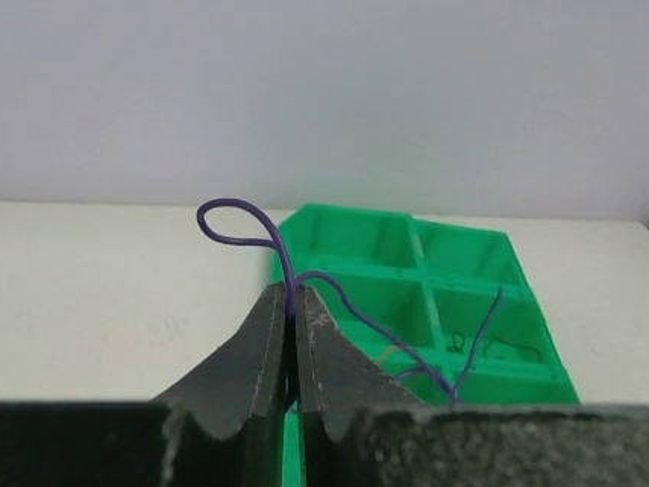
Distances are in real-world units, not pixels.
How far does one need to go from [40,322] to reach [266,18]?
0.432 metres

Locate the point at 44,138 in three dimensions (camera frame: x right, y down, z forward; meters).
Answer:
(-0.353, -0.132, 0.731)

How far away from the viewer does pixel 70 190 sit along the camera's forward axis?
0.786m

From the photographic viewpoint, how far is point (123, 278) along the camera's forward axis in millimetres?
714

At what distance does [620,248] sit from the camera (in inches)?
39.21

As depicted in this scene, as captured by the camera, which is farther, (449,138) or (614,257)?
(614,257)

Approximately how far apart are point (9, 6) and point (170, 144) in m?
0.244

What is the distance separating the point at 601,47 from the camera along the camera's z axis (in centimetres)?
82.6

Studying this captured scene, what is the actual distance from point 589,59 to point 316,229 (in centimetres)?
45.1

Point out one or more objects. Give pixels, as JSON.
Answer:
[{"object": "purple cable", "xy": [240, 211]}]

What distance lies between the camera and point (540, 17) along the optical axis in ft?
2.542

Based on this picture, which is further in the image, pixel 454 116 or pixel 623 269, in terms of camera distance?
pixel 623 269

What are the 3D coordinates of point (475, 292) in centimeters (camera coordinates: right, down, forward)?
(17.7, 5.7, 70.8)

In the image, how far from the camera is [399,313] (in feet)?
2.369

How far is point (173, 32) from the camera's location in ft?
2.236

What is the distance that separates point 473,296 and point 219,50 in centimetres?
42.3

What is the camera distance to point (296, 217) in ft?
2.551
